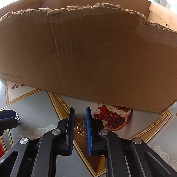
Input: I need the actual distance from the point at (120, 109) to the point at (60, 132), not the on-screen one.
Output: 0.093 m
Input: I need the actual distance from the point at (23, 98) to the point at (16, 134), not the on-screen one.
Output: 0.056 m
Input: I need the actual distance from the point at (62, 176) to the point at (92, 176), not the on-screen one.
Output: 0.034 m
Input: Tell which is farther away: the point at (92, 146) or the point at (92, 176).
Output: the point at (92, 176)
